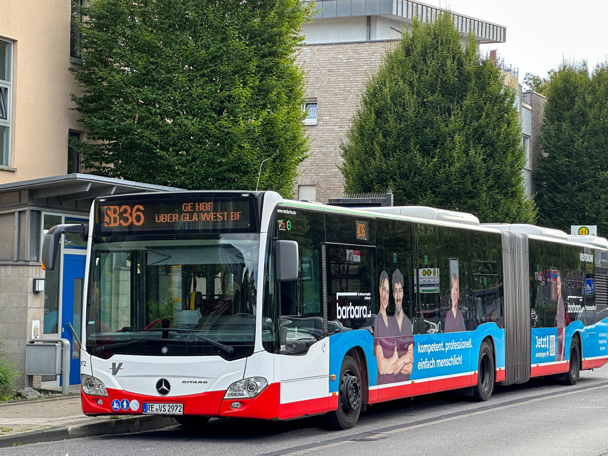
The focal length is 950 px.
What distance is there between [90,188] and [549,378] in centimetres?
1082

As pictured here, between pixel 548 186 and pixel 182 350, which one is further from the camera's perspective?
pixel 548 186

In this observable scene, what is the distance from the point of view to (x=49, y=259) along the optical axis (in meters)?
10.6

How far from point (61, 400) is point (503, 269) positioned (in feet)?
26.7

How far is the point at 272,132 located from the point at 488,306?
6.17m

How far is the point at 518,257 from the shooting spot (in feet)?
59.0

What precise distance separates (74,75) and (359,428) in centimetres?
1148

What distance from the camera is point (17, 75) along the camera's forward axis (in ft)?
61.8

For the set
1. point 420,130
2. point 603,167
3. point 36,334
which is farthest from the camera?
point 603,167

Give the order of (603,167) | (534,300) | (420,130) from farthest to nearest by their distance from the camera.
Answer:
(603,167), (420,130), (534,300)

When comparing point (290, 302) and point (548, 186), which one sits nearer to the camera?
point (290, 302)

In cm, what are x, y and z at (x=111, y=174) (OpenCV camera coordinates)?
(-417, -116, 2041)

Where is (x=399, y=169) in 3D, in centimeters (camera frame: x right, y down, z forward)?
(303, -186, 3009)

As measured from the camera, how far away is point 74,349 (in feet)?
55.0

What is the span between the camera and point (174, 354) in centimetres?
1049

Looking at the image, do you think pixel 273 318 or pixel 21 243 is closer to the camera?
pixel 273 318

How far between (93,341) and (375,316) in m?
3.81

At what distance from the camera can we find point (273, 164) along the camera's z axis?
20.4m

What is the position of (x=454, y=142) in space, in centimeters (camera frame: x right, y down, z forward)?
(470, -267, 2961)

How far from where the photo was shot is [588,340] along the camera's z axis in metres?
20.9

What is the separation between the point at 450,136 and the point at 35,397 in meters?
18.3

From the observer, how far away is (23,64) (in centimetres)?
1896

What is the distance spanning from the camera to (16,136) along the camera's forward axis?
18.7 metres
